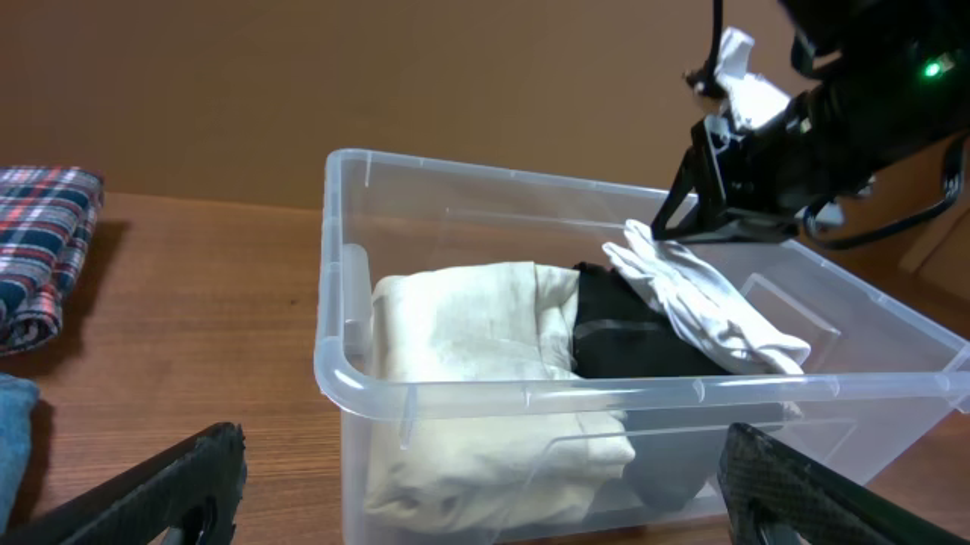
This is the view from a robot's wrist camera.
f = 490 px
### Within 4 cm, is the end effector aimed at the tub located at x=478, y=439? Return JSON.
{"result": false}

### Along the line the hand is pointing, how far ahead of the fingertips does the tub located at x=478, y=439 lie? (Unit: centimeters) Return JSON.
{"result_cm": 7.5}

